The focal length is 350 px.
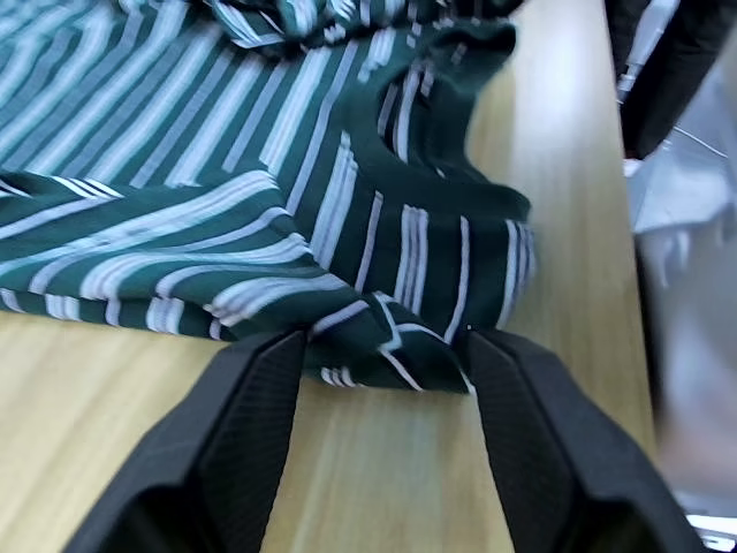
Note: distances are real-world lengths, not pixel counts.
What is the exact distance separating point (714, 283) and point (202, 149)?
0.666ft

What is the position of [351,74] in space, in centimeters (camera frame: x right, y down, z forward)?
(-1.2, -12.1, 19.0)

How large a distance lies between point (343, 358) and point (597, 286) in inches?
3.78

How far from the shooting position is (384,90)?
17.3 centimetres

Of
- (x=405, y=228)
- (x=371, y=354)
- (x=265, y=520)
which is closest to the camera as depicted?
(x=265, y=520)

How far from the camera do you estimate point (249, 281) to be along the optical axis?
0.103 m

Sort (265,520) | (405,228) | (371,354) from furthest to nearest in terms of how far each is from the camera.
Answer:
(405,228), (371,354), (265,520)

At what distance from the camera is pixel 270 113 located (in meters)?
0.177

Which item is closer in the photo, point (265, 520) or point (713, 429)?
point (265, 520)

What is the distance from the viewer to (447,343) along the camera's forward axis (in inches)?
4.20

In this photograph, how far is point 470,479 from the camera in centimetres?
10.1

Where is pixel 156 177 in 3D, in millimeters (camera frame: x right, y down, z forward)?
(-96, -53, 154)

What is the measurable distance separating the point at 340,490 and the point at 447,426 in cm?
3.7

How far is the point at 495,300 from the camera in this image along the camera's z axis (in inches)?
4.48

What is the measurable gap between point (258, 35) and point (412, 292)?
194 millimetres

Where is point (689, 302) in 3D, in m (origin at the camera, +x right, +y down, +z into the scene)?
(0.097, 0.001, 0.107)

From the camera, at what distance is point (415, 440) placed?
106 mm

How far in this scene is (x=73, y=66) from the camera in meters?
0.204

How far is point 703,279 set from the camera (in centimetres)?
10.4

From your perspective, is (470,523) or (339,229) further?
(339,229)

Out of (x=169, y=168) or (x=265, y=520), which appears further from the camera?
(x=169, y=168)

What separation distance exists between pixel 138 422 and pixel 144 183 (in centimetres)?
10.1

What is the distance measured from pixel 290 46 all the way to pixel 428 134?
11.7 centimetres
